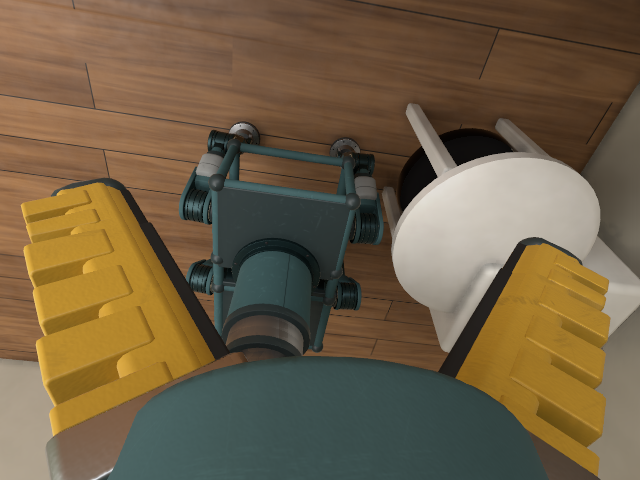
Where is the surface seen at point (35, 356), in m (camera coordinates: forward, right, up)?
(1.877, -1.426, -0.584)

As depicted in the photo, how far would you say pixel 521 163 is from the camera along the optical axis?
0.706m

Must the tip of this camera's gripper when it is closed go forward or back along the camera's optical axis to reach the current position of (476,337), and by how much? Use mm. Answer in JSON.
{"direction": "back", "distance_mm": 39}

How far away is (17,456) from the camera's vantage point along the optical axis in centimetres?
157.0

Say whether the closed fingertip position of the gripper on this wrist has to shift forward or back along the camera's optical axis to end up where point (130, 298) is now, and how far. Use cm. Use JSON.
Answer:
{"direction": "back", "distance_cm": 4.8}

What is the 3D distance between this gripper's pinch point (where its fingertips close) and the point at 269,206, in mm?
632

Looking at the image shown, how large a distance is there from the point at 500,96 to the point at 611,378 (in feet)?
2.769

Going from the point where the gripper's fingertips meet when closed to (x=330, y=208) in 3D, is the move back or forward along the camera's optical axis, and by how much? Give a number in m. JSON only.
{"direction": "forward", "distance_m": 0.621}

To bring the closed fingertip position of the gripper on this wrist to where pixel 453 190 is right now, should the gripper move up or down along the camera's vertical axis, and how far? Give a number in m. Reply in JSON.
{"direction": "up", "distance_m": 0.100}

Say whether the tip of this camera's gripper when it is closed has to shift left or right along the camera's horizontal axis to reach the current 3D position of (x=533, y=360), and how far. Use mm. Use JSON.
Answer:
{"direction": "right", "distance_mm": 40}

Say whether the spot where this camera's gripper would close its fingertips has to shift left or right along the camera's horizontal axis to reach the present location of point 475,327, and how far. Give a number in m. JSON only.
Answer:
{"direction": "right", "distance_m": 0.032}

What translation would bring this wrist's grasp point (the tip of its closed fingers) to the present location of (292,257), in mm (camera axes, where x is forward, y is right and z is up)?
(662, -59, -34)

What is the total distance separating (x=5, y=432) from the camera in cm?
163.3

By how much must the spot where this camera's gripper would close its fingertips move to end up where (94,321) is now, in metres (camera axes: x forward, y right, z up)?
(-0.054, -0.040, -0.011)

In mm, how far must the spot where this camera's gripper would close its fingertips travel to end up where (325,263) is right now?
710

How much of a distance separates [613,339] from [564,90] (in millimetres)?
714

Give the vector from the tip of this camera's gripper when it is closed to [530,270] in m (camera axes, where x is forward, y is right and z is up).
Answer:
(-0.021, 0.053, -0.005)

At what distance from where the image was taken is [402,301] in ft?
5.275

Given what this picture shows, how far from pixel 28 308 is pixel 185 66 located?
1357mm

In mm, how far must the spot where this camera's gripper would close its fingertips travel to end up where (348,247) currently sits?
1319
